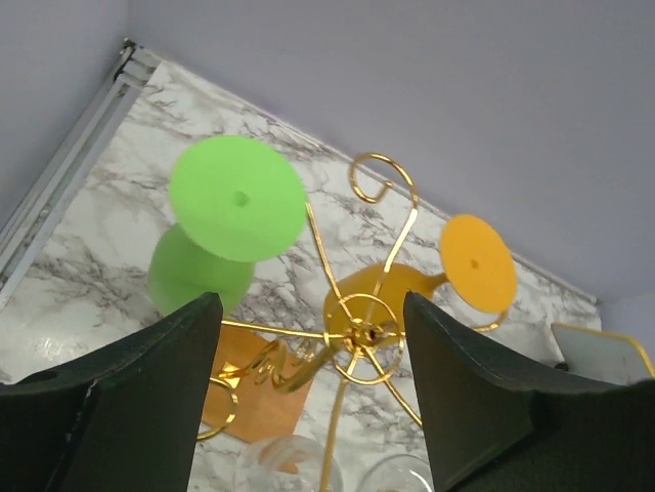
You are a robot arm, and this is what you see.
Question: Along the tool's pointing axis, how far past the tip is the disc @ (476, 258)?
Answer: I'd say 3.9 in.

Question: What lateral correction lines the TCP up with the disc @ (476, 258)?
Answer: Just about 4.4 in right.

